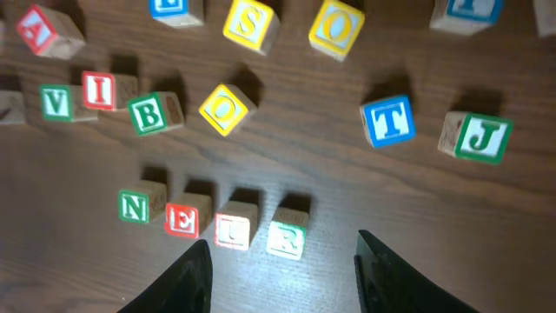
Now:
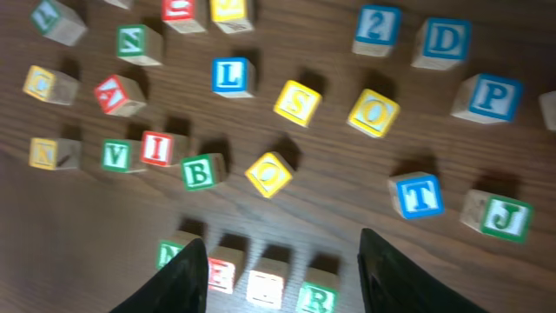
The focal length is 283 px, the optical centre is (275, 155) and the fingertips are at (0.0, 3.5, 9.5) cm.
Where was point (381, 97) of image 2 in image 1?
[344, 6]
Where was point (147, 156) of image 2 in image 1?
[90, 101]
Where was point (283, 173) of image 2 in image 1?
[239, 107]
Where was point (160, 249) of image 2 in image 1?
[121, 199]
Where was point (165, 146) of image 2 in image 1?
[107, 87]
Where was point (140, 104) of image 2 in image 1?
[77, 43]
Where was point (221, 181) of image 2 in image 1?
[178, 123]
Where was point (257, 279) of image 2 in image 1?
[224, 222]
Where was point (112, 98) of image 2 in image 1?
[39, 35]
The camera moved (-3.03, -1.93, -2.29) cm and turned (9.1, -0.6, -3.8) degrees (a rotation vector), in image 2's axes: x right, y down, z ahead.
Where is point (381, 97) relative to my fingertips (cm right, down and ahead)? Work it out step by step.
Same point in image 1: (344, 6)
Lens distortion: small
With the camera's turn undone = (344, 6) rotated by (-9.1, 0.6, 3.8) degrees = (350, 64)
Parallax in y = 64 − 97 = -33 px
Pixels from centre = 64 − 155 = -91 px
Depth = (focal length × move down − pixels from centre × move ahead) ÷ parallax = (283 × (-1.93) − (-91) × (-2.29)) ÷ (-33) = (-546.19 − 208.39) ÷ (-33) = -754.58 ÷ (-33) = 22.9 cm
Right of the camera = (x − centre x) × depth ÷ focal length = (381 − 275) × 22.9 ÷ 283 = 8.6 cm
Down from the camera = (y − centre y) × depth ÷ focal length = (97 − 155) × 22.9 ÷ 283 = -4.7 cm
Offset = (right, down, depth) − fingertips = (8.6, -4.7, 22.9) − (0.0, 3.5, 9.5) = (8.6, -8.2, 13.4) cm
Between the fingers? no
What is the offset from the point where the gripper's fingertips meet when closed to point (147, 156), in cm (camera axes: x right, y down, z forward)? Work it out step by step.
Same point in image 1: (90, 101)
Lens distortion: small
With the camera's turn undone = (90, 101) rotated by (-9.1, 0.6, 3.8) degrees = (100, 135)
Parallax in x = 100 − 147 = -47 px
Pixels from centre = 100 − 275 = -175 px
Depth = (focal length × move right − pixels from centre × move ahead) ÷ parallax = (283 × (-3.03) − (-175) × (-2.29)) ÷ (-47) = (-857.49 − 400.75) ÷ (-47) = -1258.24 ÷ (-47) = 26.8 cm
Right of the camera = (x − centre x) × depth ÷ focal length = (147 − 275) × 26.8 ÷ 283 = -12.1 cm
Down from the camera = (y − centre y) × depth ÷ focal length = (156 − 155) × 26.8 ÷ 283 = 0.1 cm
Offset = (right, down, depth) − fingertips = (-12.1, 0.1, 26.8) − (0.0, 3.5, 9.5) = (-12.1, -3.4, 17.3) cm
Between the fingers? no
